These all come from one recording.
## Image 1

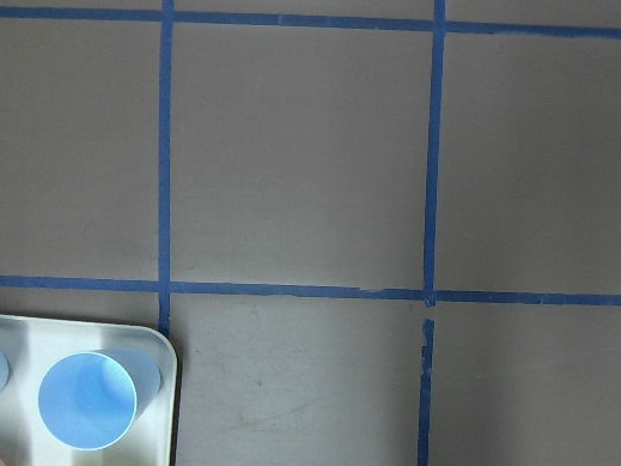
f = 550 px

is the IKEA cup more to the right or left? left
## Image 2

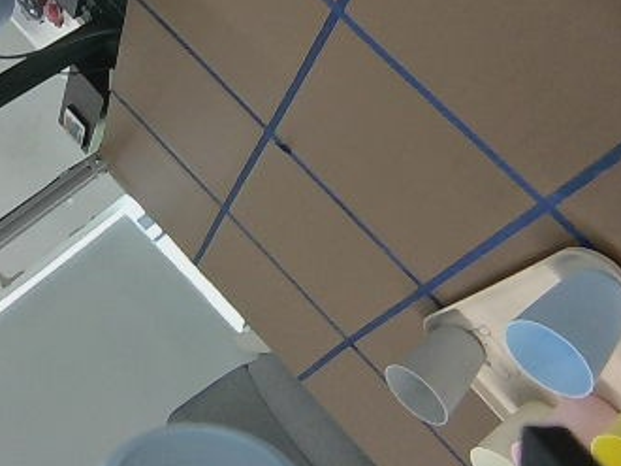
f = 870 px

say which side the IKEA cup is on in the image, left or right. right
